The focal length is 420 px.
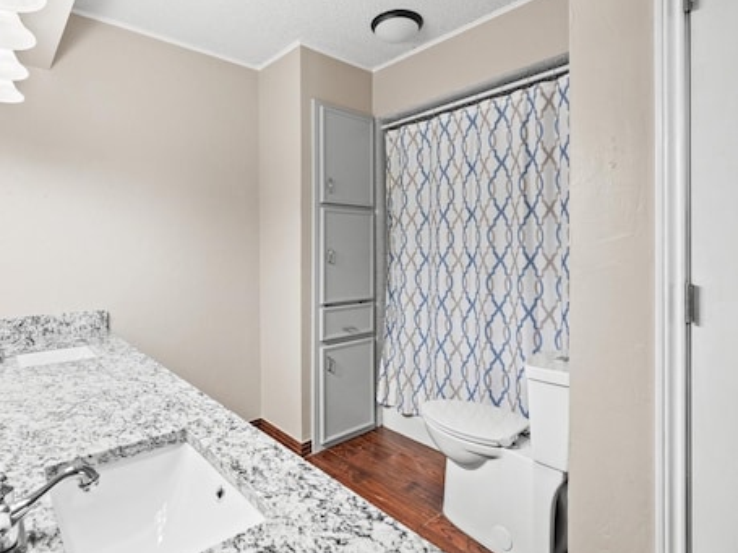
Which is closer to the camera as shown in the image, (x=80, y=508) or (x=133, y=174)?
(x=80, y=508)

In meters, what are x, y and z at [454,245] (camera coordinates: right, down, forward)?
(0.47, -0.18, 2.42)

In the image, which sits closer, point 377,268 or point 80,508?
point 80,508

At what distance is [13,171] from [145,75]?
2.92 ft

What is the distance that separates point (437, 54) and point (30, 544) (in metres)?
2.63

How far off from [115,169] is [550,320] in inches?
89.9

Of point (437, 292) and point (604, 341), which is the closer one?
point (604, 341)

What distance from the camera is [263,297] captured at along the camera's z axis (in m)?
2.70

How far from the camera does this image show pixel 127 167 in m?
2.09

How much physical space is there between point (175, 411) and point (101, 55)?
196cm

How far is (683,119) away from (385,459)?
7.04 feet

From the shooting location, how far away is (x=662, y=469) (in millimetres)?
1044

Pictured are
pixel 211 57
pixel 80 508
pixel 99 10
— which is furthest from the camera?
pixel 211 57

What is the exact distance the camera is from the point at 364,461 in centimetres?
246

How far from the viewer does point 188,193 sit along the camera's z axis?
2334mm

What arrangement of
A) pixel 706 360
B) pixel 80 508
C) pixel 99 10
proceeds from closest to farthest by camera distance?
pixel 80 508
pixel 706 360
pixel 99 10

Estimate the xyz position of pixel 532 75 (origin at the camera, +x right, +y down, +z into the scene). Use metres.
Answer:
(0.81, -1.01, 2.13)

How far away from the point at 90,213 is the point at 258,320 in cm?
116

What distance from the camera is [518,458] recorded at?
5.61 ft

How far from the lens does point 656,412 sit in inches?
41.5

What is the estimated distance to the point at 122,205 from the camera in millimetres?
2075

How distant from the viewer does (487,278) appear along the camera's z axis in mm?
2298

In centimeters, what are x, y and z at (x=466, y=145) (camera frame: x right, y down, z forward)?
(53, -73, 235)
